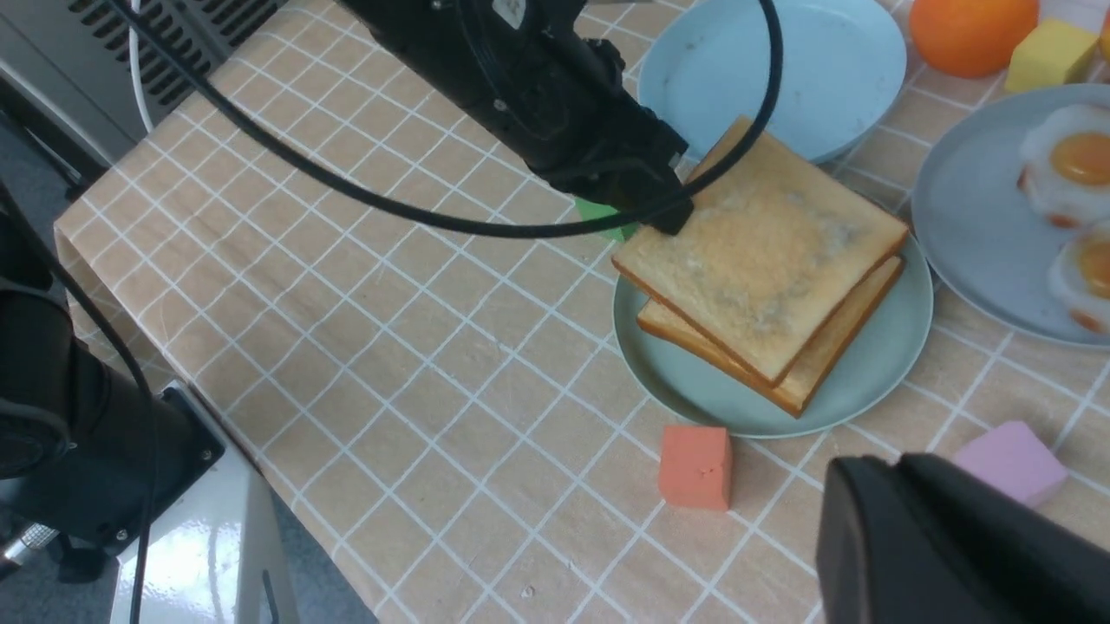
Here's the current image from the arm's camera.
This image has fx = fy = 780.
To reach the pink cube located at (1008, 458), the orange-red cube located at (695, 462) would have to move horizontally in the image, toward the right.
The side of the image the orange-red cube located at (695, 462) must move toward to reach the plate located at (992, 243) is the right.
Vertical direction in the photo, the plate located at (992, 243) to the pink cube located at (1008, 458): down.
